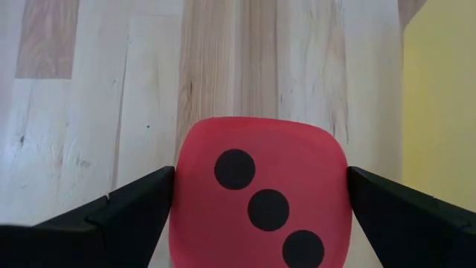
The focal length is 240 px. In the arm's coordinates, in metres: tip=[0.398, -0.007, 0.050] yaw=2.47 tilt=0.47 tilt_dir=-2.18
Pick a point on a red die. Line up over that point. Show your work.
Red die: at (262, 214)
Where the gripper would land: (262, 175)
Error right in the picture ≈ 0.000 m
Error up in the picture ≈ -0.016 m
Picture right, in the arm's axes = (cos(yaw), sin(yaw)) = (cos(2.47), sin(2.47)) = (-0.783, 0.622)
Picture up, in the arm's axes = (-sin(yaw), cos(yaw)) = (-0.622, -0.783)
Move = error right * picture right + error up * picture up = 0.000 * (-0.783, 0.622) + (-0.016) * (-0.622, -0.783) = (0.010, 0.013) m
Goal = tip + move = (0.398, -0.007) + (0.010, 0.013) = (0.408, 0.006) m
Length of the move = sqrt(0.010^2 + 0.013^2) = 0.016 m
Lined up before moving (within 0.02 m)? 0.016 < 0.02, so yes
